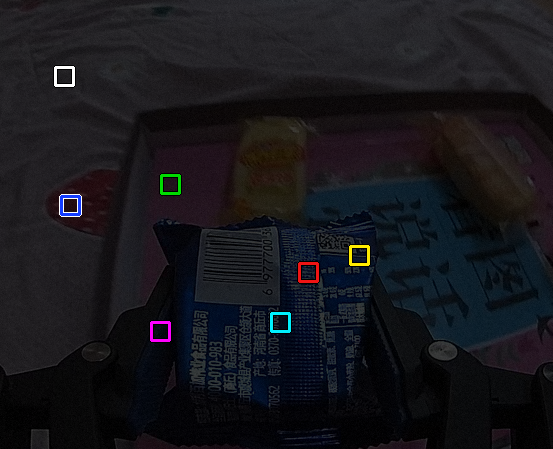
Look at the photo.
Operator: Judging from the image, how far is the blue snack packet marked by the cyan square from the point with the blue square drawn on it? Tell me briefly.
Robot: 186 mm
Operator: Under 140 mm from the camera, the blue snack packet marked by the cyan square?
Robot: yes
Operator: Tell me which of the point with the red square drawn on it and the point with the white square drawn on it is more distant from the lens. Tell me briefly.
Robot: The point with the white square drawn on it is the farther one.
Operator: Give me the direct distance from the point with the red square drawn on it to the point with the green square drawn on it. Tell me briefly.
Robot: Around 153 mm, point to point.
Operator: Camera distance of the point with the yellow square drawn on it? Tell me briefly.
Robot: Around 110 mm.
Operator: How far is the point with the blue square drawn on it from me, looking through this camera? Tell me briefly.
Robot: About 226 mm.
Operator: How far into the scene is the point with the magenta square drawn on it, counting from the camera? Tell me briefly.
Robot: 91 mm.
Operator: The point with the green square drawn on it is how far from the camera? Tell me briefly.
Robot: 234 mm, roughly.
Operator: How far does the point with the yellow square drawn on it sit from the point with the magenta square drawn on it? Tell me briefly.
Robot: Around 58 mm, point to point.
